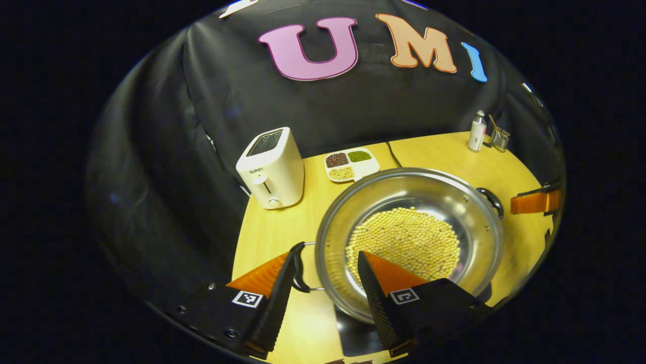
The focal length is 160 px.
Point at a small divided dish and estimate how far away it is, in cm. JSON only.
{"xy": [351, 163], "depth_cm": 48.0}
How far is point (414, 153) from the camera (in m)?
0.477
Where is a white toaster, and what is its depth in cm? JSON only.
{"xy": [270, 167], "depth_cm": 31.6}
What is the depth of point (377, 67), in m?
0.361
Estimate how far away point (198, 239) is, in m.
0.408
